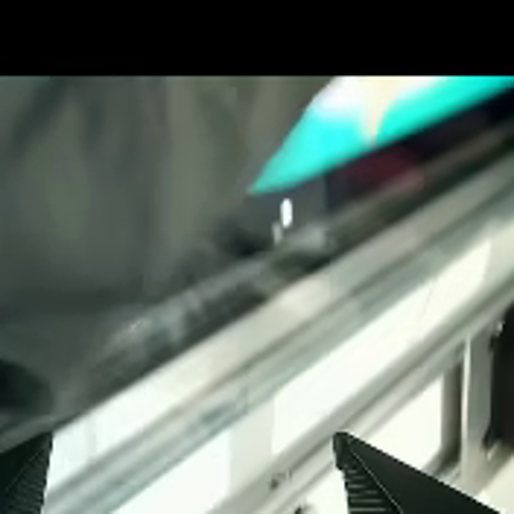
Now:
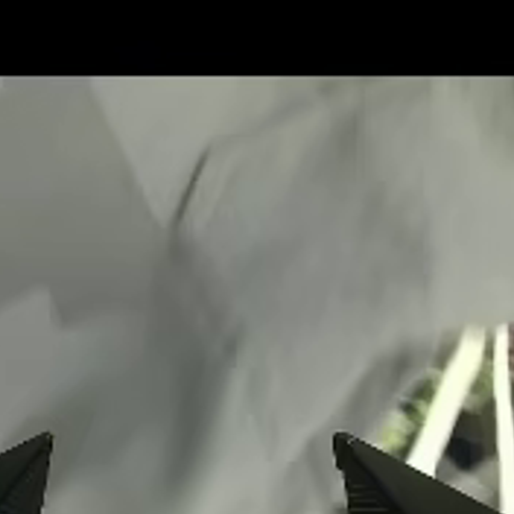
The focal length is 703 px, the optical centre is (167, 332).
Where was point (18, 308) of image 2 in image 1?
out of view
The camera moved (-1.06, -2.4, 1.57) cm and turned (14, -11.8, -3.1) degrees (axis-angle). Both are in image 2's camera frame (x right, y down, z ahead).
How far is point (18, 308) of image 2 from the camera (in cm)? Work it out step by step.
Same point in image 1: out of view, so can't triangulate
Depth ≈ 21.7 cm
